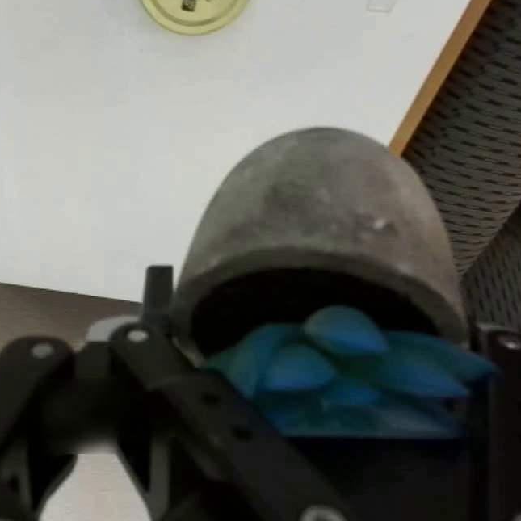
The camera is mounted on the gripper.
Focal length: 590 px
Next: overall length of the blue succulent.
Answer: about 2 in
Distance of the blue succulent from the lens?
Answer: about 4 in
